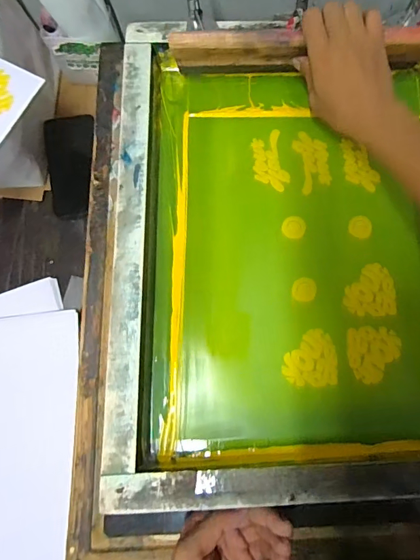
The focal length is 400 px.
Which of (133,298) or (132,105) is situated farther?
(132,105)

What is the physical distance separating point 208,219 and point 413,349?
0.262m

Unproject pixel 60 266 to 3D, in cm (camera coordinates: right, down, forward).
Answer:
(-22.2, -2.2, 64.2)

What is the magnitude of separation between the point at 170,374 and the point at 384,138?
312 mm

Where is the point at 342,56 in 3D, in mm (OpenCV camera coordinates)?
(130, -216, 358)

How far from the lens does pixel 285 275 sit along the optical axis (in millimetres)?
429

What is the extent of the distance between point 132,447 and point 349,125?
361 mm

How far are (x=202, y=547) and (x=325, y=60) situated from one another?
0.455 m

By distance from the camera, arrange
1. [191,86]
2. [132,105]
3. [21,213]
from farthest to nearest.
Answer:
[21,213], [191,86], [132,105]

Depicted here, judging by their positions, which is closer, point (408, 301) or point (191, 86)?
point (408, 301)

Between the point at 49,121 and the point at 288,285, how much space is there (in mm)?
480

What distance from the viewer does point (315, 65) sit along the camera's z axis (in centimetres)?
36.9

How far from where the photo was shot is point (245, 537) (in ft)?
1.272

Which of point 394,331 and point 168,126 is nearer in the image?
point 394,331

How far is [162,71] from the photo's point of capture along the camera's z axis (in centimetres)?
48.8

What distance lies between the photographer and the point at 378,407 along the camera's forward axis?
1.290 ft

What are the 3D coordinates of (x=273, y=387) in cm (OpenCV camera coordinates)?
(6.8, 11.0, 40.5)

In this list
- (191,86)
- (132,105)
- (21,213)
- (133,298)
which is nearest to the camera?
(133,298)

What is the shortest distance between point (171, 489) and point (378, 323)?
258mm

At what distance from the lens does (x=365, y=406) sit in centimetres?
39.4

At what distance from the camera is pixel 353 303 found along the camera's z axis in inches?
16.34

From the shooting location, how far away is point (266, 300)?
1.387 ft

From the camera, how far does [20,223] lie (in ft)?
2.153
